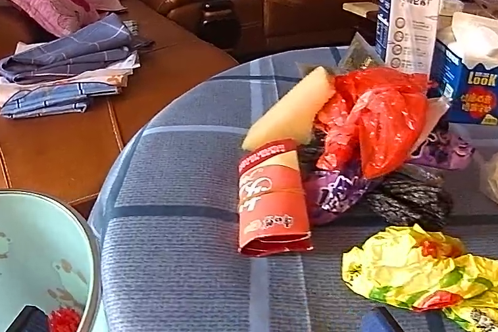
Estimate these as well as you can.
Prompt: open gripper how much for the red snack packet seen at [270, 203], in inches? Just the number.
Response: 1.7

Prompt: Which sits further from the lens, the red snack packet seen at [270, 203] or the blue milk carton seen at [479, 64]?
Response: blue milk carton

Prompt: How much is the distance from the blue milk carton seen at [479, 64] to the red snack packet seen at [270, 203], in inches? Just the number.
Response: 10.7

